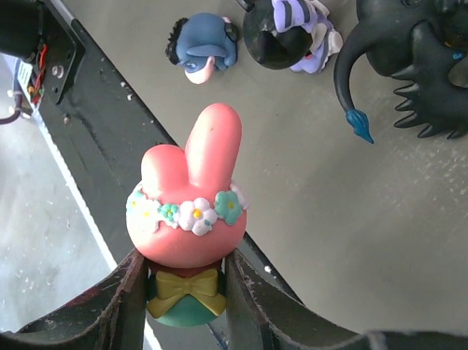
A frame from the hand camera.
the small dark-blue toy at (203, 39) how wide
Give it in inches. It measures about 1.6 in.
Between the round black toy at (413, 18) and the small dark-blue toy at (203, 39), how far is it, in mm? It comes to 113 mm.
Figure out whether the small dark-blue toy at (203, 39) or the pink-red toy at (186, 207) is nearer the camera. It looks like the pink-red toy is nearer.
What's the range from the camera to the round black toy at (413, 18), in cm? Approximately 13.1 cm.
